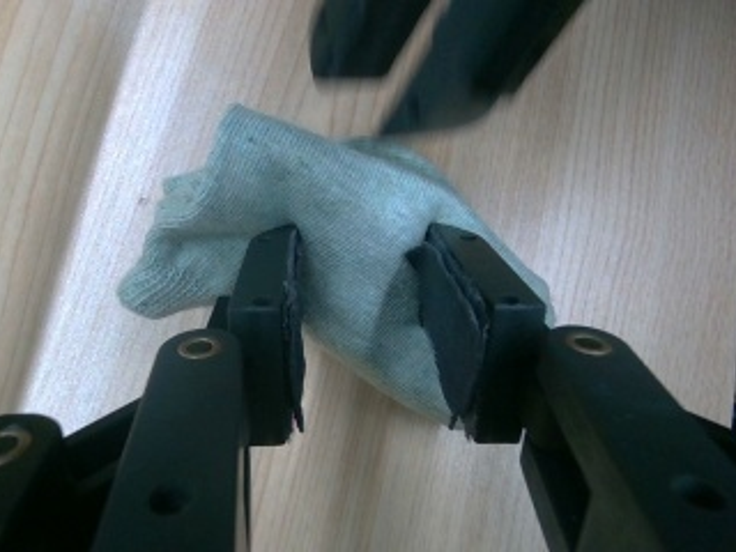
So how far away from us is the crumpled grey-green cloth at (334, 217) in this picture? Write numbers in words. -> nine centimetres
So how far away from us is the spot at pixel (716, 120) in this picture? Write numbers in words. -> fifteen centimetres
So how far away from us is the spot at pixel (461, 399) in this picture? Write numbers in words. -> eight centimetres
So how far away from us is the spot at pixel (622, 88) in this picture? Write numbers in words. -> fifteen centimetres
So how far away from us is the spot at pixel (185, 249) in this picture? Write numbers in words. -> nine centimetres
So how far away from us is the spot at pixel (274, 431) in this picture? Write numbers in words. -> eight centimetres
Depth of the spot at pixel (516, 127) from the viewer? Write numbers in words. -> fourteen centimetres
